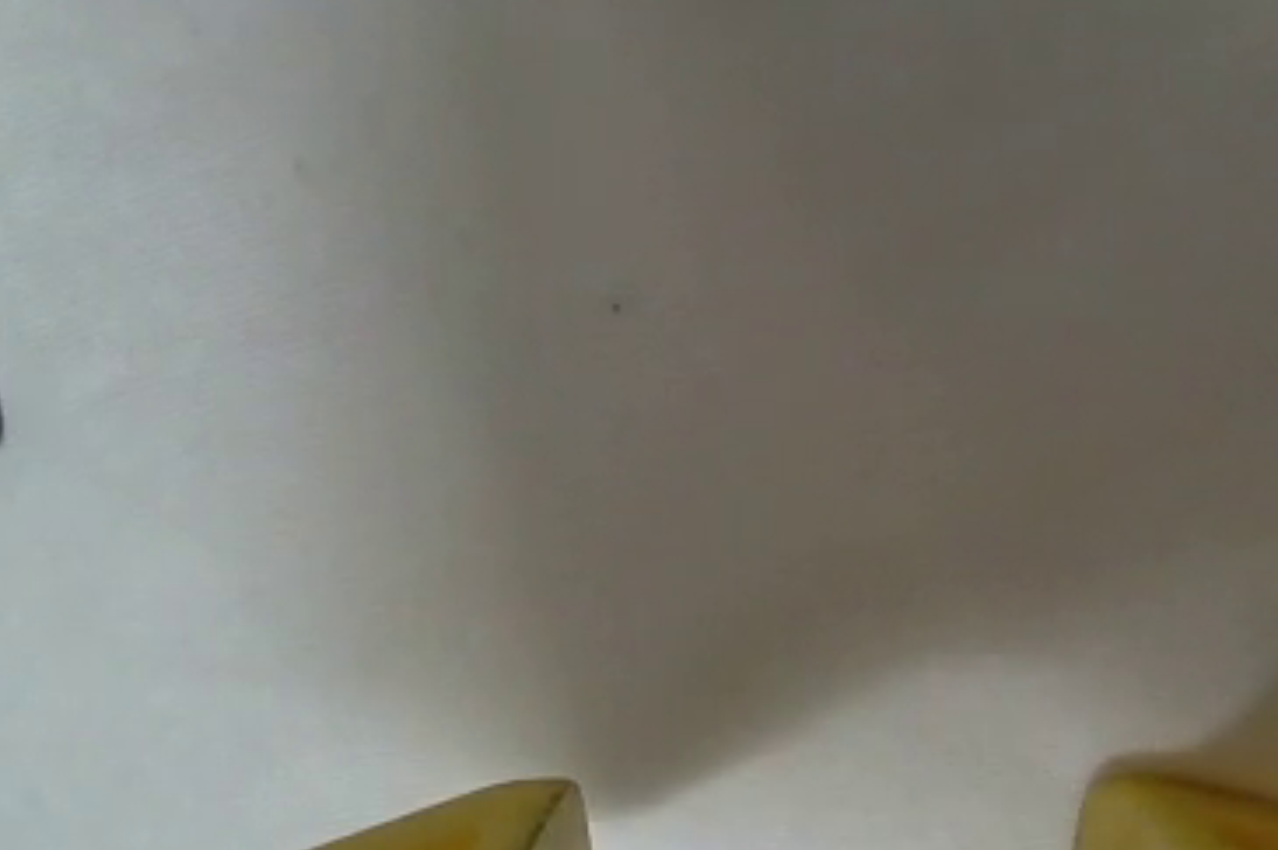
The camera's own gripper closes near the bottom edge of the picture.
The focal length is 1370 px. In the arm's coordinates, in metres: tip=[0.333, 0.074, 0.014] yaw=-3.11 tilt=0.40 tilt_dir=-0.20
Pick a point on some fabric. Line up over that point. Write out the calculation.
Fabric: at (828, 162)
Spot straight below the gripper: (873, 814)
Error right in the image ≈ -0.002 m
Error up in the image ≈ 0.046 m
Image right, in the arm's axes = (cos(yaw), sin(yaw)) = (cos(-3.11), sin(-3.11)) = (-1.000, -0.032)
Image up, in the arm's axes = (-sin(yaw), cos(yaw)) = (0.032, -1.000)
Move = error right * image right + error up * image up = -0.002 * (-1.000, -0.032) + 0.046 * (0.032, -1.000) = (0.003, -0.046) m
Goal = tip + move = (0.333, 0.074) + (0.003, -0.046) = (0.336, 0.028) m
Distance to move = sqrt(0.003^2 + (-0.046)^2) = 0.046 m
Lined up before moving (within 0.02 m)? 0.046 >= 0.02, so no
